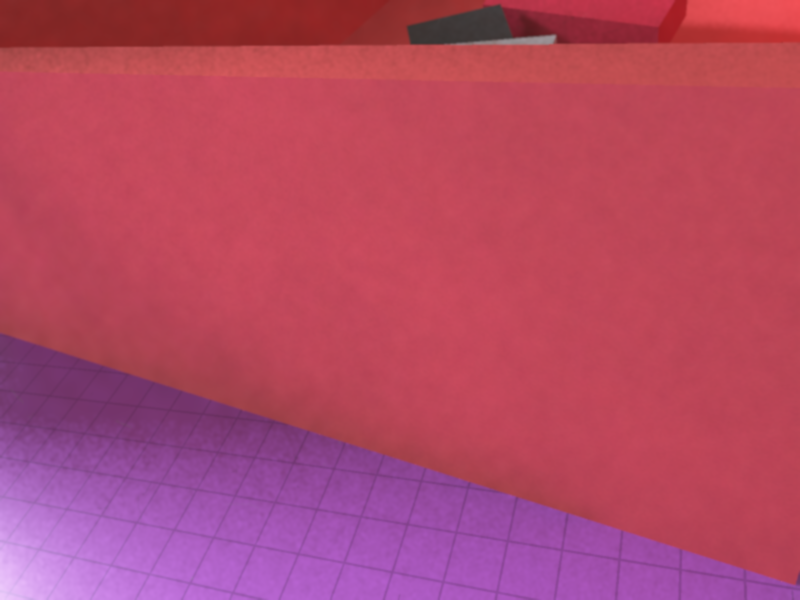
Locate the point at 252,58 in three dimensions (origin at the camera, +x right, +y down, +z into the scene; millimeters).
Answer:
(-29, -47, 138)

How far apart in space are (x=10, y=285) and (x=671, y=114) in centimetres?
24.2

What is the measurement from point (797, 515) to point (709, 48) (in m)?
0.10

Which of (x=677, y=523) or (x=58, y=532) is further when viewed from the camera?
(x=58, y=532)

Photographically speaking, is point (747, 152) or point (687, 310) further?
point (687, 310)

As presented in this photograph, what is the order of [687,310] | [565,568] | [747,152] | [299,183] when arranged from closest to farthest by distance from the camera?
[747,152], [687,310], [299,183], [565,568]

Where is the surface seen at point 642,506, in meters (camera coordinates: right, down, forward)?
(0.057, 0.048, 0.166)

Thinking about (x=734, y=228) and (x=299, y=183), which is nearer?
(x=734, y=228)

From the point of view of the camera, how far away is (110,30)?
1.018ft

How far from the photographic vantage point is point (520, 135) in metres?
0.11

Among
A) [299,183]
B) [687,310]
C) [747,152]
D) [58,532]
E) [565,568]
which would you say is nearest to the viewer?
[747,152]

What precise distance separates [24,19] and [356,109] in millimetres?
220

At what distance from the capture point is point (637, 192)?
10.9 cm

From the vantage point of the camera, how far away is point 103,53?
16.1 cm

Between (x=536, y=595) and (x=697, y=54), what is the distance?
127mm

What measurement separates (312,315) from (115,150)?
61mm

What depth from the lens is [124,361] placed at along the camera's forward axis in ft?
0.85

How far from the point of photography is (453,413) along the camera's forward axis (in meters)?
0.18

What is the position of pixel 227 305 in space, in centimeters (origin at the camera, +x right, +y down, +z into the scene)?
(-4.7, 0.2, 19.4)

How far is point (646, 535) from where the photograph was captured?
0.17 meters

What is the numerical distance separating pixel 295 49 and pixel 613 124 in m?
0.07

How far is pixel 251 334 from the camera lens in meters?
0.20

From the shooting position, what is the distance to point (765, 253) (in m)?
0.11
